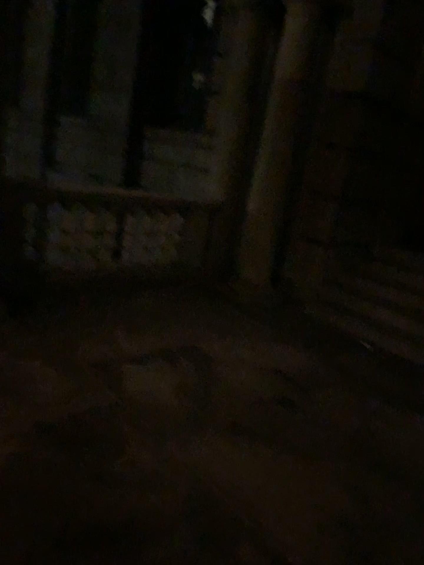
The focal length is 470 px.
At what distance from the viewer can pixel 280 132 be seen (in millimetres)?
4781

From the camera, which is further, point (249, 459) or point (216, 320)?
point (216, 320)

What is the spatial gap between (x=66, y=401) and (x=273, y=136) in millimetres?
3362

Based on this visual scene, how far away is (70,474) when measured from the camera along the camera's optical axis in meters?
2.11

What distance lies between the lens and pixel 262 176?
488cm

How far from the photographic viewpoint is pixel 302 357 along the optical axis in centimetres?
392

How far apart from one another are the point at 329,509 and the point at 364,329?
2.70 m

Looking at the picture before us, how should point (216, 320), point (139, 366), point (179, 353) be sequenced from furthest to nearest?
point (216, 320) → point (179, 353) → point (139, 366)

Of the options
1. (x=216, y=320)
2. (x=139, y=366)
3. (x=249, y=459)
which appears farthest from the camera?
(x=216, y=320)

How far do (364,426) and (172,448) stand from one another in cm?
132

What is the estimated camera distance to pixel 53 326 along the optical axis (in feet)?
12.0

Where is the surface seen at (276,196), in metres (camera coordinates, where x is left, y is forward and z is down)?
(-0.68, 4.89, -0.84)

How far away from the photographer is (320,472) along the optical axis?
2443mm

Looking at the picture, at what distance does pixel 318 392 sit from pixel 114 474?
1.68 meters

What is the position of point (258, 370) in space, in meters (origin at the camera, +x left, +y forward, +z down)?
(-0.36, 3.54, 0.71)

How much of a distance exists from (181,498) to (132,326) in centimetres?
203

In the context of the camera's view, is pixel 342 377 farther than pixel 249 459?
Yes

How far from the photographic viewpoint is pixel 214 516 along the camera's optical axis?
6.60 ft

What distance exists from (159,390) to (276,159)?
284 cm

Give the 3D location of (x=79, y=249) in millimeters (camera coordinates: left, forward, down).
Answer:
(1254, 4453, -256)

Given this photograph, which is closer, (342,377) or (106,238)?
(342,377)

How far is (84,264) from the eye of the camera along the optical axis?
4516 millimetres

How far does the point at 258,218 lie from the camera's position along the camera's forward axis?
4.98m
